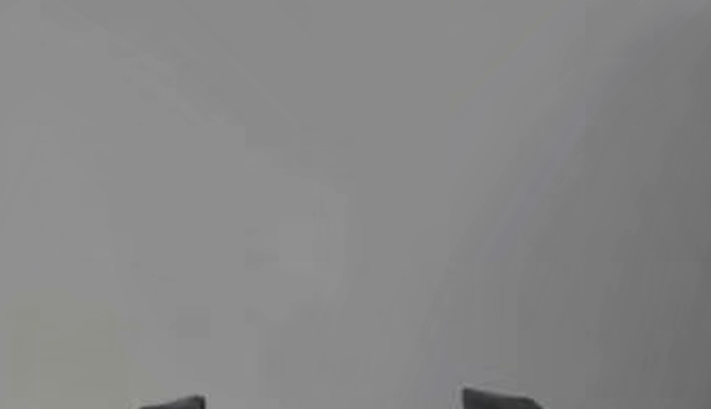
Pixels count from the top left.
Relative to the camera, pixel (x=79, y=273) sits at a depth of 51 cm.
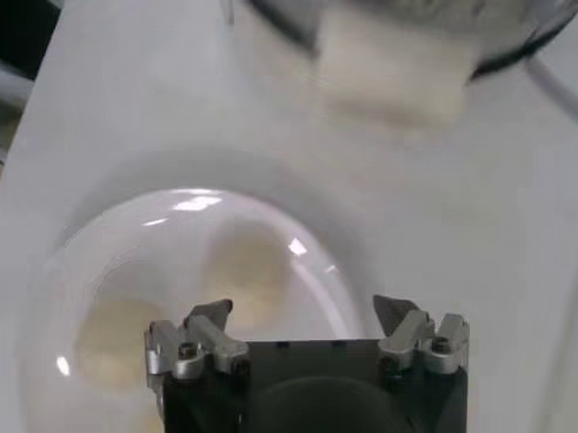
Relative to the camera, pixel (x=135, y=101) sits at a depth of 39 cm.
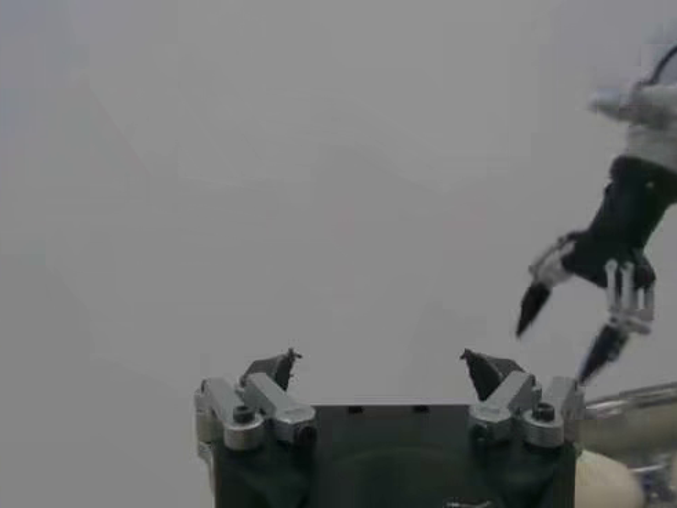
Relative to the camera, pixel (x=301, y=265) sits at a depth of 64 cm.
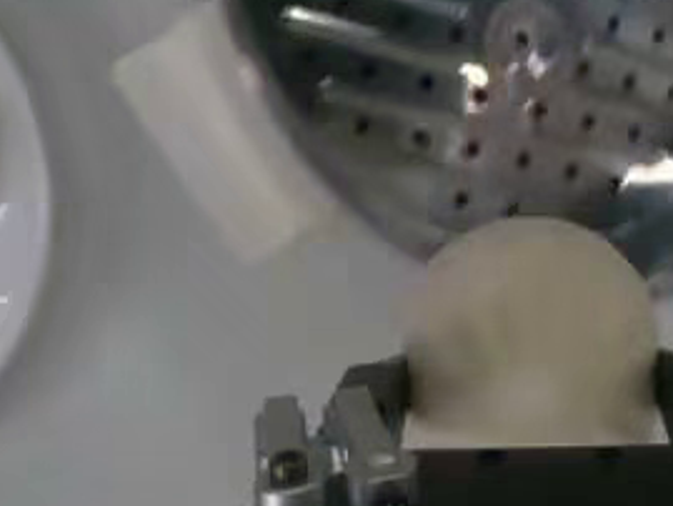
Relative to the camera, pixel (x=111, y=276) sits at a depth of 49 cm.
